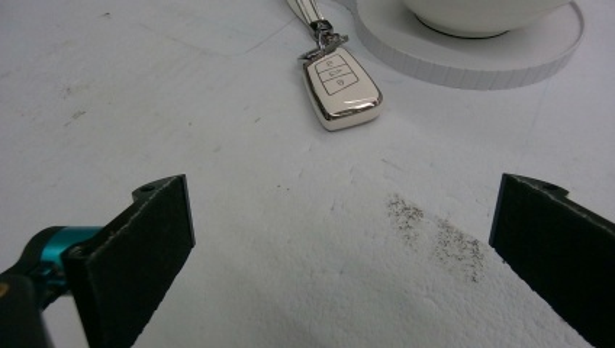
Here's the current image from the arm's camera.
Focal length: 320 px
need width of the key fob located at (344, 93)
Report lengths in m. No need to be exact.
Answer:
0.04 m.
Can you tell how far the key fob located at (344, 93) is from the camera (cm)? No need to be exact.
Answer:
19 cm.
